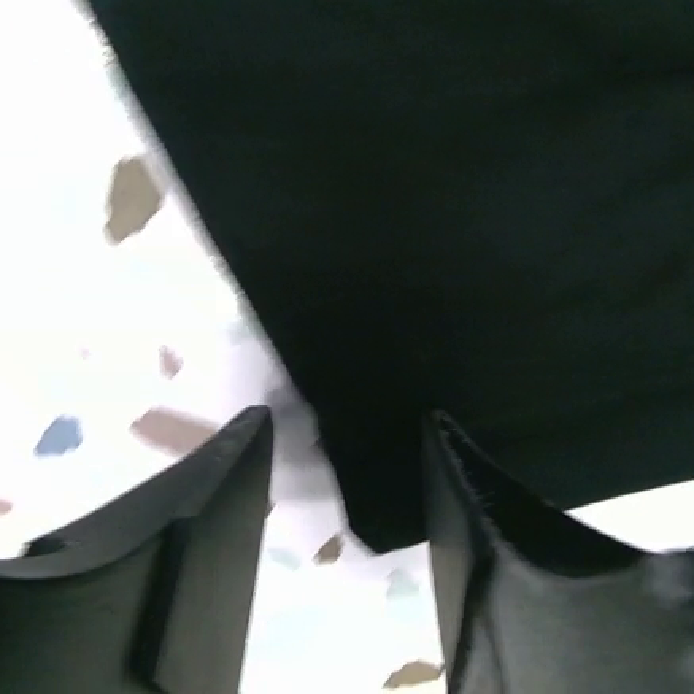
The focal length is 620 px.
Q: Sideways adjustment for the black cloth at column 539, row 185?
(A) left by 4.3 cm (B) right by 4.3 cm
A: B
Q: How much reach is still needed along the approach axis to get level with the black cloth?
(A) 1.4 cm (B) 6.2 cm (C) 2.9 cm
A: C
